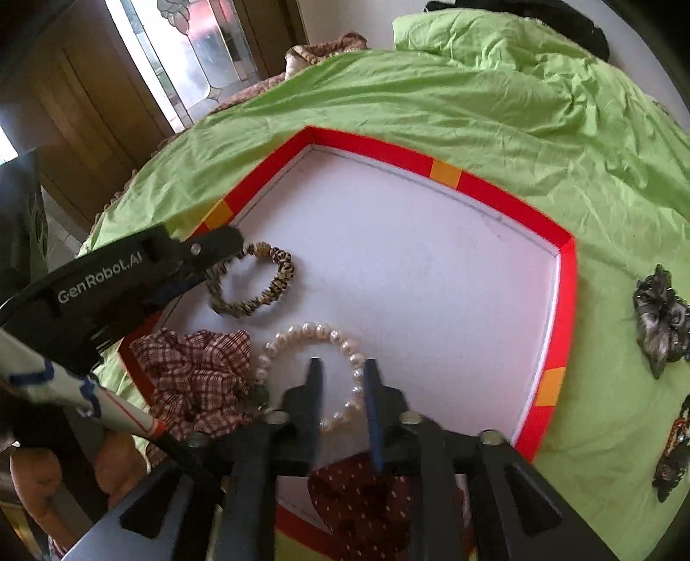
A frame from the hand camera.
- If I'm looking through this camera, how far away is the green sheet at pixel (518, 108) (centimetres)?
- Roughly 23.0 cm.
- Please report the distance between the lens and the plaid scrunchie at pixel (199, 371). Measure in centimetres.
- Depth: 12.6 cm.
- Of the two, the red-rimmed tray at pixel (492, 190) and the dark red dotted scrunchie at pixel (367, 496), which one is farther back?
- That's the red-rimmed tray.
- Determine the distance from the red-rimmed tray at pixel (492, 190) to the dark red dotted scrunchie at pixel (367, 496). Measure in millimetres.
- approx 221 mm
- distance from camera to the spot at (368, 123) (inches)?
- Approximately 10.3 in.
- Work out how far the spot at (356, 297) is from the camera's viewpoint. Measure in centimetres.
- Approximately 16.6 cm.
